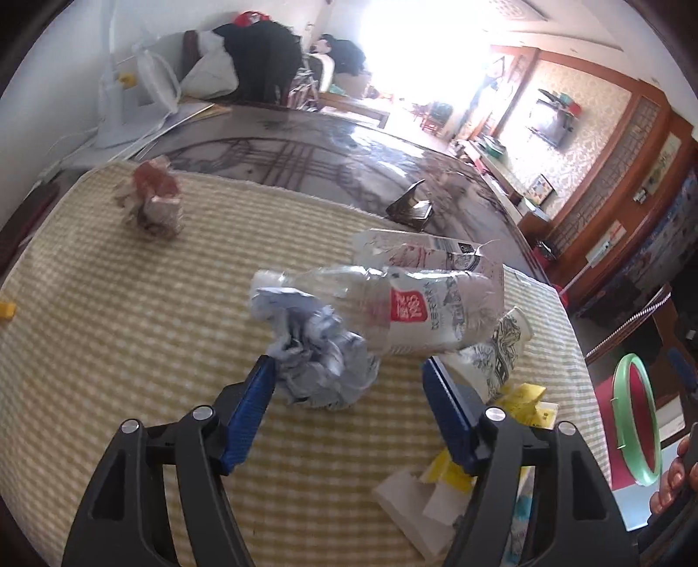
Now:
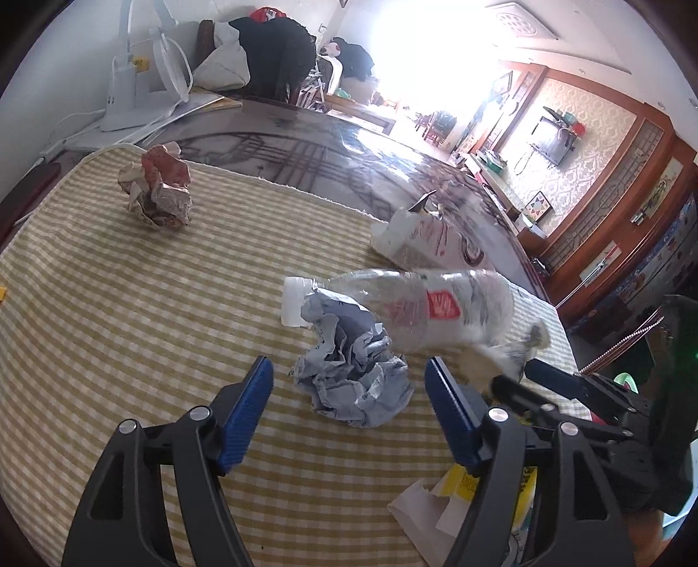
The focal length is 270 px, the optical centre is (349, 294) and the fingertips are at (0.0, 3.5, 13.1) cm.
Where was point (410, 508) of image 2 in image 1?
[396, 495]
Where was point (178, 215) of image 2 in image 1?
[170, 225]
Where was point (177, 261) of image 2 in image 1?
[171, 268]
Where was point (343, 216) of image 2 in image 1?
[329, 212]
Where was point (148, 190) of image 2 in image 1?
[141, 204]
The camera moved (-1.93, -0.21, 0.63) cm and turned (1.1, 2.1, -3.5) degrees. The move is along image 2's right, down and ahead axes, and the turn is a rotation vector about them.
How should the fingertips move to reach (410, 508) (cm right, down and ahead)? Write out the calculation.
Match in image 1: (396, 495)
Lens distortion: too large to triangulate
Depth by eye ≈ 11.7 cm
Right of the camera ≈ 3.6 cm
Down from the camera ≈ 12.5 cm
Offset = (right, down, depth) − fingertips = (3.6, 12.5, 11.7) − (0.0, 3.5, 13.1) = (3.6, 9.0, -1.4) cm
Is that point where the fingertips would close? no
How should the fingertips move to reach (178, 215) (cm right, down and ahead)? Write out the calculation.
Match in image 1: (170, 225)
Lens distortion: too large to triangulate
Depth by eye ≈ 17.0 cm
Right of the camera ≈ -13.1 cm
Down from the camera ≈ -6.0 cm
Offset = (right, down, depth) − fingertips = (-13.1, -6.0, 17.0) − (0.0, 3.5, 13.1) = (-13.1, -9.5, 3.9) cm
Is that point where the fingertips would close? no
